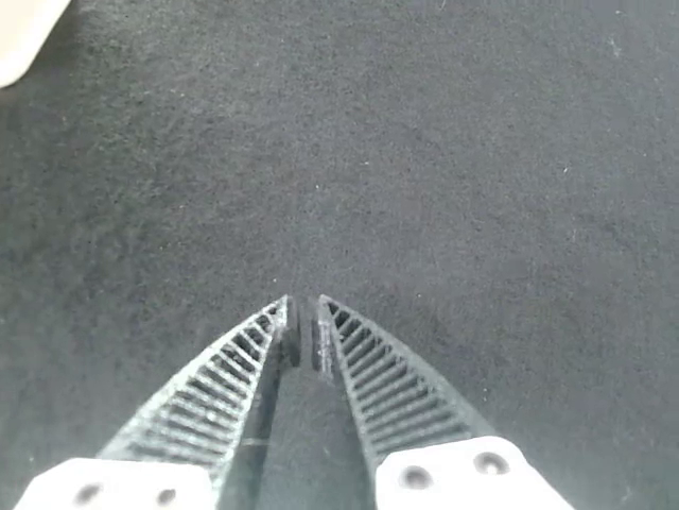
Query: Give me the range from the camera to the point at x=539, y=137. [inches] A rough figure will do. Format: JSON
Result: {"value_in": 9}
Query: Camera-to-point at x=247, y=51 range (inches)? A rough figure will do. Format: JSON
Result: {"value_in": 8}
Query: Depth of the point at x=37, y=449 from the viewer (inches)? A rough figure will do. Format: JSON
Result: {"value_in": 6}
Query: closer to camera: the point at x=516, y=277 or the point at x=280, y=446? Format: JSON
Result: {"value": "point at x=280, y=446"}
